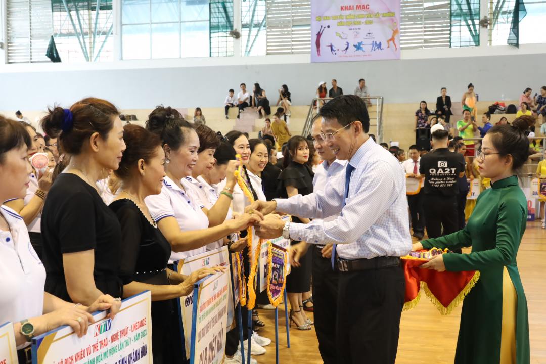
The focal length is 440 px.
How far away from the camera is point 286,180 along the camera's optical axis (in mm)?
3906

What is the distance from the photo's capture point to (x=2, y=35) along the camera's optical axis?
1650 centimetres

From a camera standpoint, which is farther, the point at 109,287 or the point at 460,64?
the point at 460,64

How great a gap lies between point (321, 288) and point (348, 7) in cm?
1278

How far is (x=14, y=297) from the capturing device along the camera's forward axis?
1144 mm

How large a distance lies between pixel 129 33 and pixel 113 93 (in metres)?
2.29

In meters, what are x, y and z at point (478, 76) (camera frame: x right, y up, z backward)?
(6.43, 3.30, -13.79)

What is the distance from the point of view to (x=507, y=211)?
6.81 ft

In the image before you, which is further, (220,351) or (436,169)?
(436,169)

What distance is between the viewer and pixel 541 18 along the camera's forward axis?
13578 mm

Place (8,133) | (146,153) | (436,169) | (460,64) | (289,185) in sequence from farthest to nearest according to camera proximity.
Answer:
(460,64) > (436,169) > (289,185) > (146,153) > (8,133)

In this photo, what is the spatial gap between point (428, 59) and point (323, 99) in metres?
3.92

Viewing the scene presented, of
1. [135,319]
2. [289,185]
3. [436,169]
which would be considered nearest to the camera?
[135,319]

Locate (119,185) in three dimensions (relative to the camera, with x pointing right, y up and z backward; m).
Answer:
(-0.67, -0.01, -1.90)

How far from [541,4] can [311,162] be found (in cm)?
1289

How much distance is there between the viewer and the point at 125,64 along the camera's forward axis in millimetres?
15914

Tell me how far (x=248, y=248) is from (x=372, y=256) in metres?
0.86

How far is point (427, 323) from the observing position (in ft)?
12.9

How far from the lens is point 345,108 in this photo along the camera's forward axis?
6.56 ft

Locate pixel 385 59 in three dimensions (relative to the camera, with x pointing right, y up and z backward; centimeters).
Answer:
(364, 393, -1417)

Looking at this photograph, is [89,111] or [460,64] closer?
[89,111]

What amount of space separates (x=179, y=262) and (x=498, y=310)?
1537 millimetres

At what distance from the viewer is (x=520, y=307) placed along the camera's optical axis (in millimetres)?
2133
